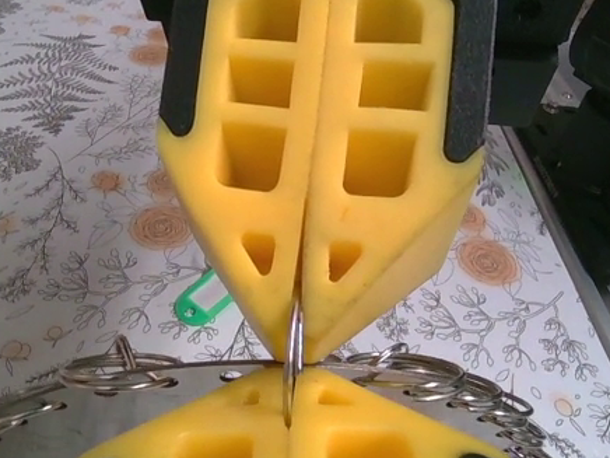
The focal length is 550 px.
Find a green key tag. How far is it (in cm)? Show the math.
Location: (199, 304)
Opposite edges: (190, 287), (213, 316)
Size in pixels = sqrt((213 - 190)^2 + (316 - 287)^2) = 37 px
Actual size ≈ 2.1 cm
Depth = focal length * actual size / size in pixels = 550 * 2.1 / 37 = 31.2 cm
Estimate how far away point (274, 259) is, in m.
0.08
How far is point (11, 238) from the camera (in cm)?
31.3
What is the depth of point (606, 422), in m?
0.27
